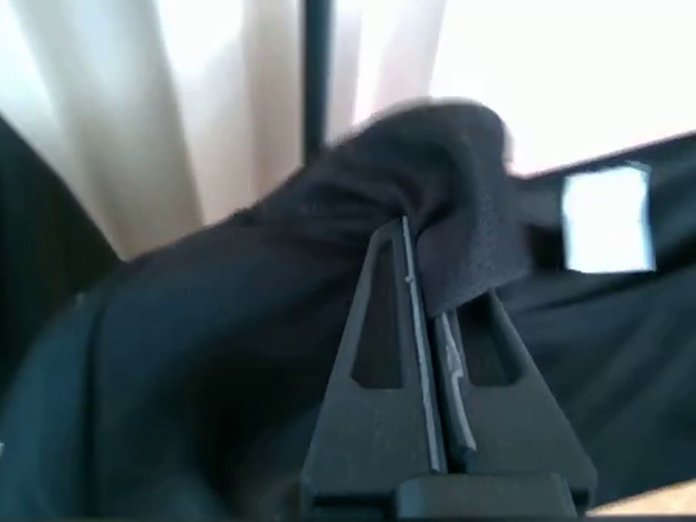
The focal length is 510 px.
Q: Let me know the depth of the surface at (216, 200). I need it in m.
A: 0.740
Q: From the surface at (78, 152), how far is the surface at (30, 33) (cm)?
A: 14.1
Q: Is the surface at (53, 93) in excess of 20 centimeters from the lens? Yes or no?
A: yes
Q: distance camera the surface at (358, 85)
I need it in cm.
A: 72.5
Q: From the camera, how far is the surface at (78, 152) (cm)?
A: 60.8
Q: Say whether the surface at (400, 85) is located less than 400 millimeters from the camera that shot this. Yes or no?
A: no
